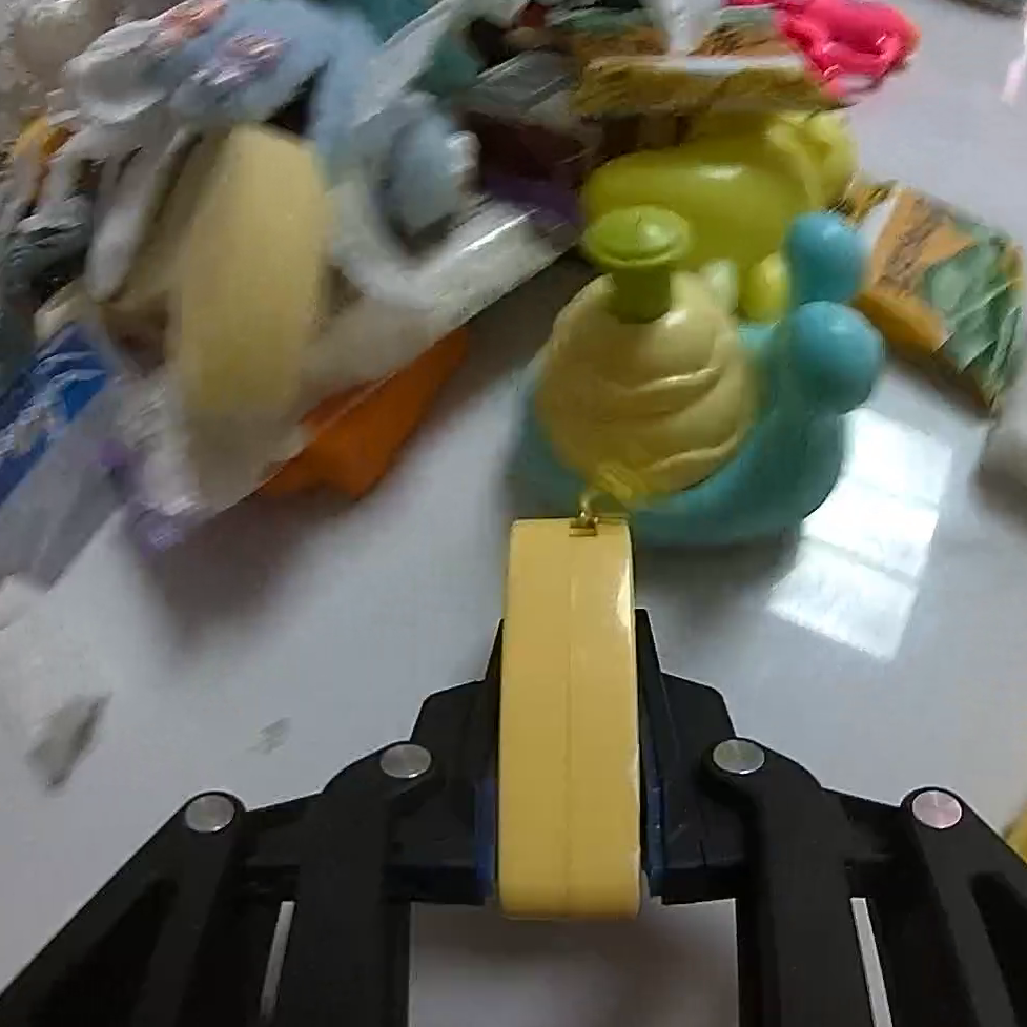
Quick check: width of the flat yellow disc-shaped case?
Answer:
1.8 cm
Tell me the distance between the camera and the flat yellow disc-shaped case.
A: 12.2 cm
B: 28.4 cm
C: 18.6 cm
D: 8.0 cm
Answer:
D
